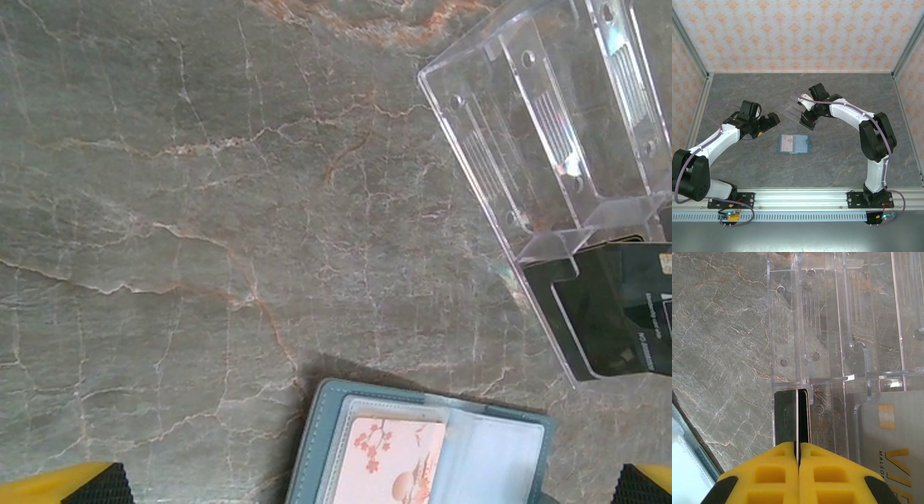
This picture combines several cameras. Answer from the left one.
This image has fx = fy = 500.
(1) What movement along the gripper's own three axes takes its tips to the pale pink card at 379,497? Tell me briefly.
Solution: Approximately 0.003 m right, 0.087 m down and 0.078 m forward.
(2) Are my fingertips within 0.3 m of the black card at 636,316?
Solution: yes
